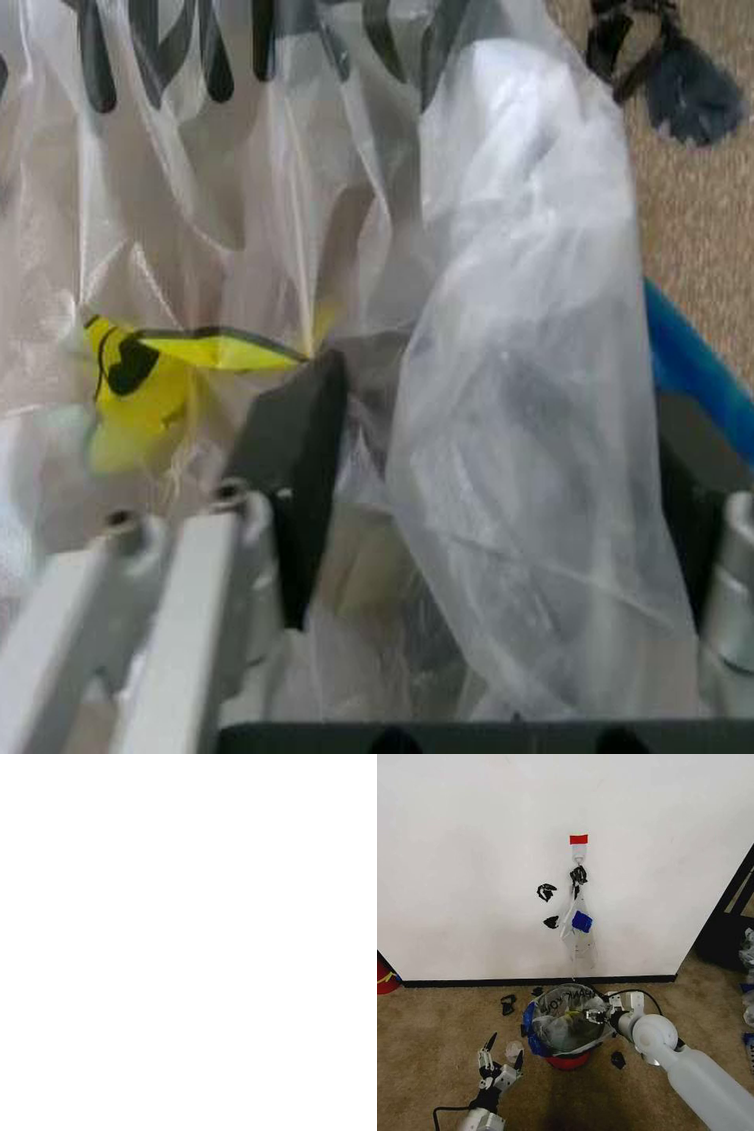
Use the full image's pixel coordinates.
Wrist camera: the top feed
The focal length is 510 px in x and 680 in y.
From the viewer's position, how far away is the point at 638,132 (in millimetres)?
319

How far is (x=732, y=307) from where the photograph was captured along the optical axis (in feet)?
0.934

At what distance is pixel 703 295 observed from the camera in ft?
0.959

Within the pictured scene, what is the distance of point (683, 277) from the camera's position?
0.298 m

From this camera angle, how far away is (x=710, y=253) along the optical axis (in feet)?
0.963

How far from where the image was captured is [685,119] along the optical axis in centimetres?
30.9

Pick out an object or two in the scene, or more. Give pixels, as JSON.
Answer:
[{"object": "garbage bag", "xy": [520, 315]}]

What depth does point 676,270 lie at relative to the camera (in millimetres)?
300

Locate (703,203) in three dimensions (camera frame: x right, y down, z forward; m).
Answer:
(0.198, -0.079, 0.299)

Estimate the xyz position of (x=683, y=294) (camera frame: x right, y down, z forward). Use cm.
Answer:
(18.4, -3.7, 29.7)

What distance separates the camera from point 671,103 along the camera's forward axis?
1.029ft
